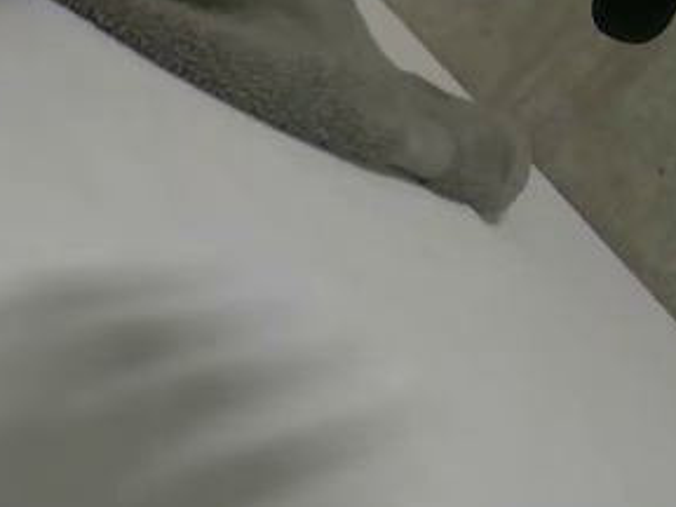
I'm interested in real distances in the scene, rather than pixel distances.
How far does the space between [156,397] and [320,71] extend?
225mm

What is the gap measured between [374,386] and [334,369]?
0.016 meters

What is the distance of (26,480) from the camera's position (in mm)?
186

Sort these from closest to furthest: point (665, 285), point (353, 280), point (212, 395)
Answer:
1. point (212, 395)
2. point (353, 280)
3. point (665, 285)

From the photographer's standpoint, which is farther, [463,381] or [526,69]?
[526,69]

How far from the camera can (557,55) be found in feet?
2.222

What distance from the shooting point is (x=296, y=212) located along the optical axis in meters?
0.350

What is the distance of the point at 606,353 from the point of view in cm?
47.7

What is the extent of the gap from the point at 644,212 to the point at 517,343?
0.926ft

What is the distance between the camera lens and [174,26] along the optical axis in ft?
1.207

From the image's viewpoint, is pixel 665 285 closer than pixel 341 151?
No

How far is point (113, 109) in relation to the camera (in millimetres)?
316

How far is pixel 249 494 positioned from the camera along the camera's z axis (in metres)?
0.227

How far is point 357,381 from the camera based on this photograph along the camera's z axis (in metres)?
0.295

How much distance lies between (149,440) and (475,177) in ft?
1.009

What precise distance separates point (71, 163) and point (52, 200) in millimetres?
23

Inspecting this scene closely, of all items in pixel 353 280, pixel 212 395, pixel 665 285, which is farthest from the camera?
pixel 665 285

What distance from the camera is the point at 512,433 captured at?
340 mm

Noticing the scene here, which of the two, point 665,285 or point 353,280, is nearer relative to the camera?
point 353,280

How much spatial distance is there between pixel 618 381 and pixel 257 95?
0.220 metres

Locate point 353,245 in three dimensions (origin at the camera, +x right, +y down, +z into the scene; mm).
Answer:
(5, -3, 363)

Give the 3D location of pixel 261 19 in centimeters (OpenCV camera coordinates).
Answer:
(-3.5, -10.4, 41.8)

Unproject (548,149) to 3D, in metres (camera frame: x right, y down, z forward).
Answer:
(0.145, -0.073, 0.683)
